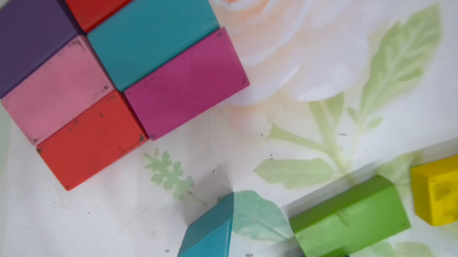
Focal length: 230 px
Prompt: How much length does the green block have?
Response: 6.0 cm

Prompt: From the teal triangle at (x=210, y=250), how far is the green block at (x=351, y=221)?
Response: 8.1 cm

